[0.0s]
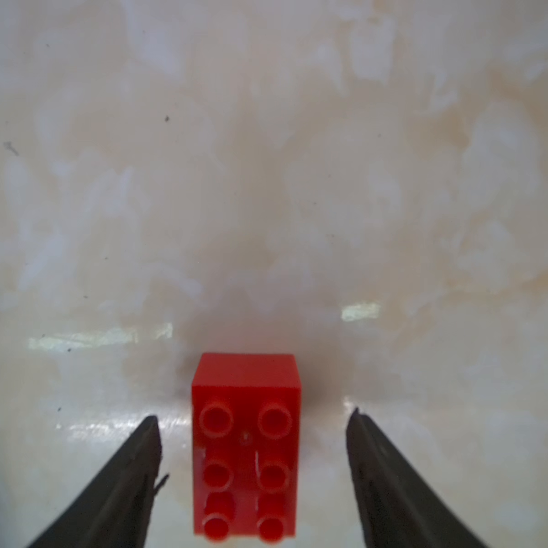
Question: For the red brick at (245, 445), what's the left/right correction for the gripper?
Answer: left by 0.4 cm

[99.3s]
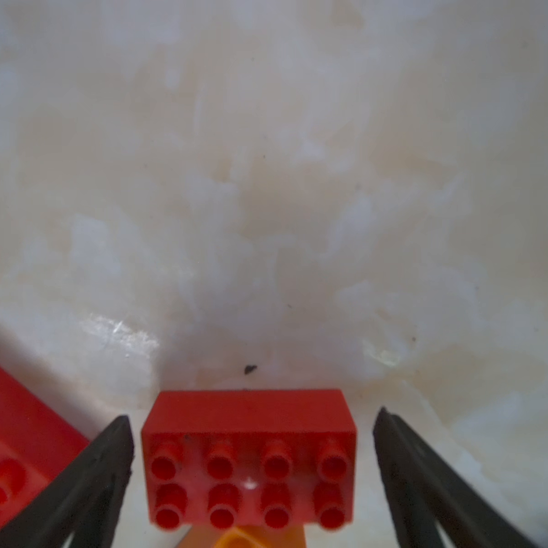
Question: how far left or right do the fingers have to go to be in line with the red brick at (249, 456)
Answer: left by 0.3 cm

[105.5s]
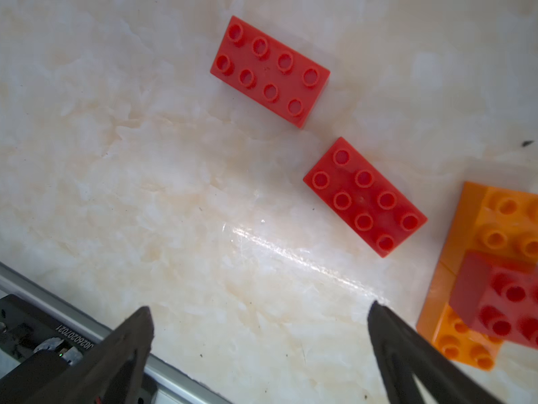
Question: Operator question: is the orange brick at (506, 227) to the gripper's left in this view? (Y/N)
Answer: N

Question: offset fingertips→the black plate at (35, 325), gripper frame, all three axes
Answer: left by 22.6 cm, down by 11.9 cm and forward by 8.1 cm

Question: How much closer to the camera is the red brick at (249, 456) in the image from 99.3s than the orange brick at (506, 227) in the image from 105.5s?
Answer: 2.6 cm

